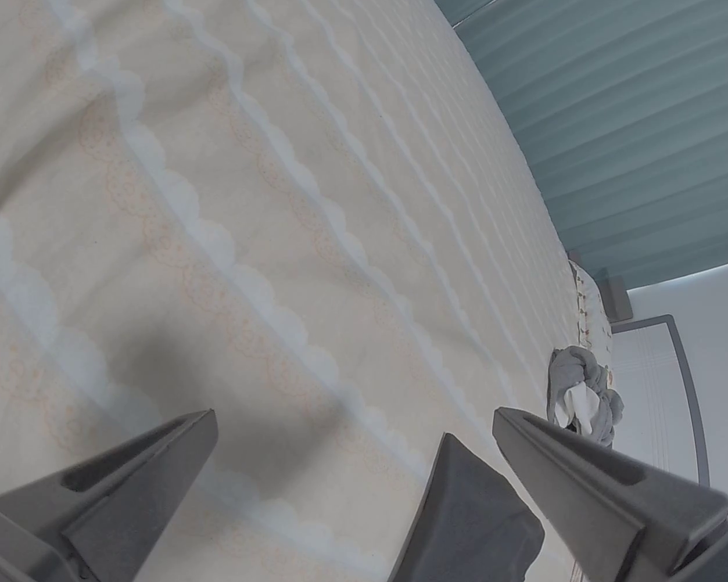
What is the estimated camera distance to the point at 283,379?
0.145m

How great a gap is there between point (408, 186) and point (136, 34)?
241mm

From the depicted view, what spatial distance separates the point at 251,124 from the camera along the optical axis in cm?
15.7

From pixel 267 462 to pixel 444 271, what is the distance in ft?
0.730

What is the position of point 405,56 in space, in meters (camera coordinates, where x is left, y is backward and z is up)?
(-0.066, -0.372, 0.348)

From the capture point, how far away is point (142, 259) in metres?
0.106

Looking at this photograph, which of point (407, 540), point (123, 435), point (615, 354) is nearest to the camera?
point (123, 435)

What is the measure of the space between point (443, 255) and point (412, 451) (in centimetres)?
18.0

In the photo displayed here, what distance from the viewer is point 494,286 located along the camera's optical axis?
0.389 m

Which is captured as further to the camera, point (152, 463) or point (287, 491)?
point (287, 491)

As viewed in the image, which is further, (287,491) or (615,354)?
(615,354)

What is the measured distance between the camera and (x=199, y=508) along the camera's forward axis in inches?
3.93

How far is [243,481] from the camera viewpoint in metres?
0.117

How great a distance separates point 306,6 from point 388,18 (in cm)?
24.0

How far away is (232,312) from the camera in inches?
5.22

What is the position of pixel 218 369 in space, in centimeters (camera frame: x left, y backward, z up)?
(6.3, -12.3, -3.5)

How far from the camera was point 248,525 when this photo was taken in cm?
11.2

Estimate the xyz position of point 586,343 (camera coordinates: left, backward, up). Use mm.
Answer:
(-805, -948, -201)

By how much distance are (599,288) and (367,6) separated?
1864 millimetres

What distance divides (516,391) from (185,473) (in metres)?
0.409

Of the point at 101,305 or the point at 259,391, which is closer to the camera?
the point at 101,305

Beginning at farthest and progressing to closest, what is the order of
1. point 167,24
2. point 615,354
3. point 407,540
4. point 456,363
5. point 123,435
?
point 615,354
point 456,363
point 407,540
point 167,24
point 123,435

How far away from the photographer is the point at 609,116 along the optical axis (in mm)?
1021
